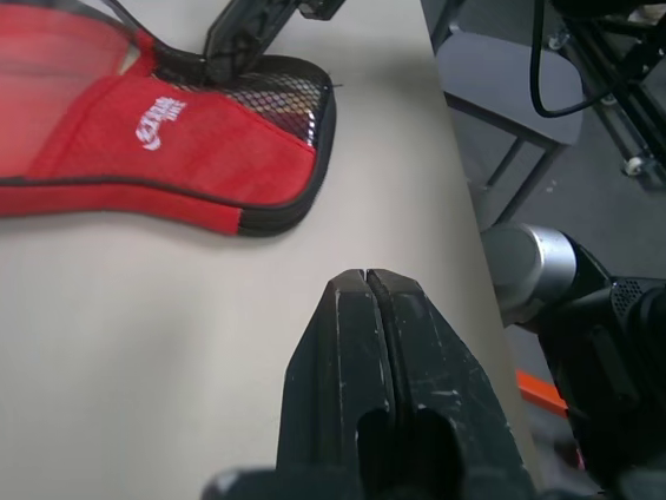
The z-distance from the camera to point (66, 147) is 8 inches.
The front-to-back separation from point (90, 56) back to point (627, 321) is 2 inches.
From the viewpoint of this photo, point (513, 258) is 16 inches away.
